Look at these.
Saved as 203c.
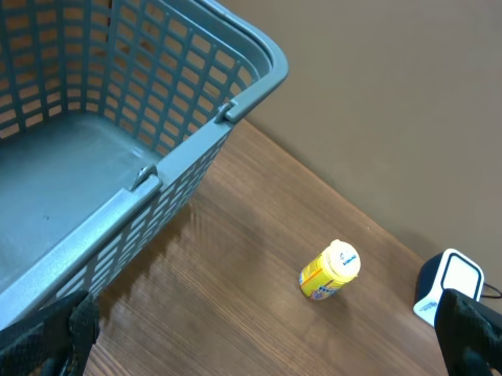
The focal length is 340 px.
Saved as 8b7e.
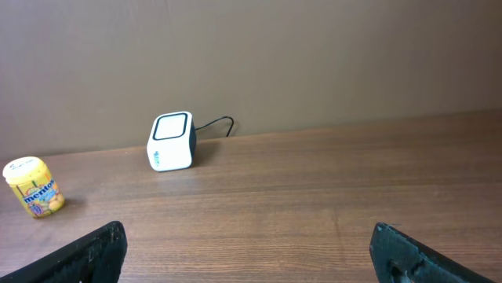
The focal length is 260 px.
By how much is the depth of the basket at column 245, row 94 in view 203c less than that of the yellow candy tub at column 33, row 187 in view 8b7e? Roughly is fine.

13 cm

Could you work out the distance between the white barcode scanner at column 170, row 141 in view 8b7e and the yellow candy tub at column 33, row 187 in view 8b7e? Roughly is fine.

24 cm

